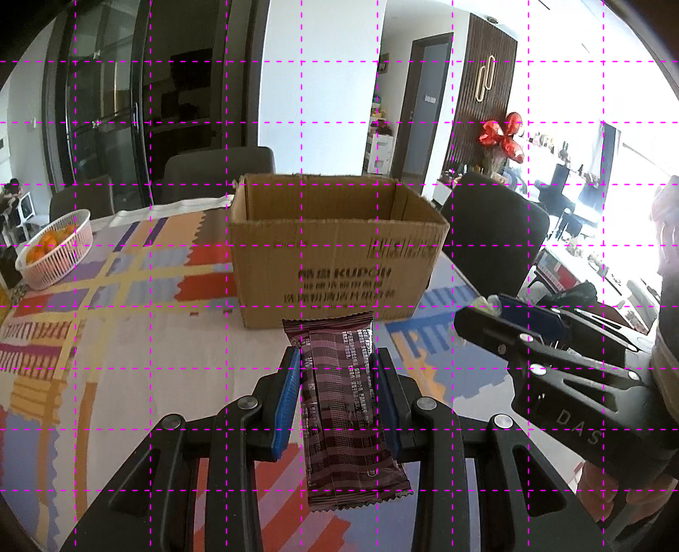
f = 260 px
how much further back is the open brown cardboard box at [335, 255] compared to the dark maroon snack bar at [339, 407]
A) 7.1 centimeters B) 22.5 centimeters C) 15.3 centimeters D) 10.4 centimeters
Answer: C
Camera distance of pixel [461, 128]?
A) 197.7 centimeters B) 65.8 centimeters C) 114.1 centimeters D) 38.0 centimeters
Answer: A
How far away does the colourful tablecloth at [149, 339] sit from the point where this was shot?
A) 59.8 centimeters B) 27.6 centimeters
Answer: B
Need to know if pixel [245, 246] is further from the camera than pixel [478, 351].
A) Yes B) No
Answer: B
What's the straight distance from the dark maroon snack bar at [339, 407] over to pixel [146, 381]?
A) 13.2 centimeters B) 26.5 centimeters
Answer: B
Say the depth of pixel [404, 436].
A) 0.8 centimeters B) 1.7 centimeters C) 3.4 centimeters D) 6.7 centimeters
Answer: D
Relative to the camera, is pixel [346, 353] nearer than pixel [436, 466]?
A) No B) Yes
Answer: A
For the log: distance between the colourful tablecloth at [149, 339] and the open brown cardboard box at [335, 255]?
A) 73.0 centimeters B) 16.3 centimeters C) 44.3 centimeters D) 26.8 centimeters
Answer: D
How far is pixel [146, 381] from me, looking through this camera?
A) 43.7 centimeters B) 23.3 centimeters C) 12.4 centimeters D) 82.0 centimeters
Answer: B
